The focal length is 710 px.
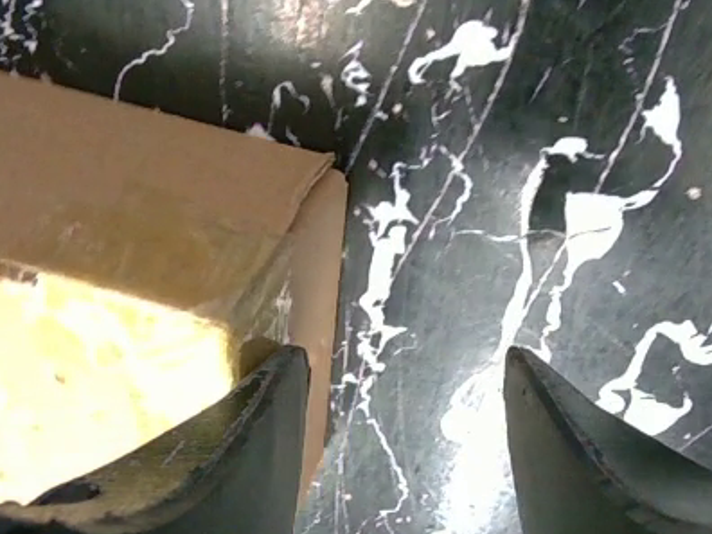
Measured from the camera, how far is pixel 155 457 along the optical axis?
91 mm

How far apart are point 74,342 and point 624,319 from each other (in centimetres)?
12.2

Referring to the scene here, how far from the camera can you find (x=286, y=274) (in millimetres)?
143

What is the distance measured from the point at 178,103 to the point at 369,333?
7.7cm

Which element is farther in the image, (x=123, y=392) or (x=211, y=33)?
(x=211, y=33)

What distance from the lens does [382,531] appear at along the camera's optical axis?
0.813ft

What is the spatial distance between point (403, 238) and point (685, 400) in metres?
0.085

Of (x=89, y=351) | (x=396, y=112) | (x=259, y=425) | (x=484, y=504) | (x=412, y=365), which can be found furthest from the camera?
(x=484, y=504)

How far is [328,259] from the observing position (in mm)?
171

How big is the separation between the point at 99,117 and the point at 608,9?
0.371ft

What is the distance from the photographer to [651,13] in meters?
0.128

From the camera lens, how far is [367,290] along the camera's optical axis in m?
0.187

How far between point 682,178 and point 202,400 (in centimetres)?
10.7

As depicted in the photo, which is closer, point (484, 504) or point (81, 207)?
point (81, 207)

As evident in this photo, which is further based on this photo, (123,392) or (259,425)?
(123,392)

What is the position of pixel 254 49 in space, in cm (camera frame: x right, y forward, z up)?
(-2.2, 15.7, 4.8)

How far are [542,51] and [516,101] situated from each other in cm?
1.2

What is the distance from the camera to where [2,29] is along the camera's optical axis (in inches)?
6.85

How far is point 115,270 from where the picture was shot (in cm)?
12.7

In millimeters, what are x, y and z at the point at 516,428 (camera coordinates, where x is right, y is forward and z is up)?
(30, 129, -30)

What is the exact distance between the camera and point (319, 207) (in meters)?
0.155

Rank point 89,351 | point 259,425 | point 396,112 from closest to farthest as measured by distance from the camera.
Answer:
point 259,425
point 89,351
point 396,112

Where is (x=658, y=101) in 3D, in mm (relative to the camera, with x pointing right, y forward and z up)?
(61, 137, 33)
